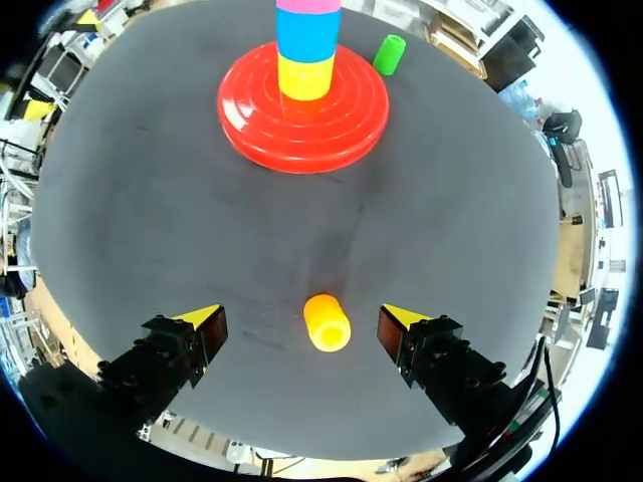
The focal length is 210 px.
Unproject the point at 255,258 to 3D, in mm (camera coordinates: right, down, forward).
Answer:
(-47, 21, 179)

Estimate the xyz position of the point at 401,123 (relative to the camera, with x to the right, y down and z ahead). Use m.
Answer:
(0.098, -0.120, 0.191)

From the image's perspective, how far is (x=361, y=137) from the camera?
0.164 m

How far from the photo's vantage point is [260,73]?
159 millimetres

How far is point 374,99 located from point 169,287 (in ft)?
0.882

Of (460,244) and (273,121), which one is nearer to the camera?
(273,121)

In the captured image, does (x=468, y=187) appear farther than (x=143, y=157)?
Yes

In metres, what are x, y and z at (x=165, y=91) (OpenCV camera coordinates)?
(-0.183, -0.181, 0.175)

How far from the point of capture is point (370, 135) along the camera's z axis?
6.48 inches

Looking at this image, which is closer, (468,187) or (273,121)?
(273,121)

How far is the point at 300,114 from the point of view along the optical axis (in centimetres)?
15.9

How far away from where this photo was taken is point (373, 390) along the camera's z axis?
0.593 ft

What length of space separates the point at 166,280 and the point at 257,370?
12.7 centimetres

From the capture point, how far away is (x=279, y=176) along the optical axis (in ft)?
0.596

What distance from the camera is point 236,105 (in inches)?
6.20

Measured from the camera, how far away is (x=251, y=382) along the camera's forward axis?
175 mm

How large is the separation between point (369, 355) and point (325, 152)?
19.5cm

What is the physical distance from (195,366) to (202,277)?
12.4 cm

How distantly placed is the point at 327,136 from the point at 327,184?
4.3cm

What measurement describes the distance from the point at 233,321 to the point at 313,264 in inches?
3.63

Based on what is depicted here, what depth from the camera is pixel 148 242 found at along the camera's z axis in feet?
0.566
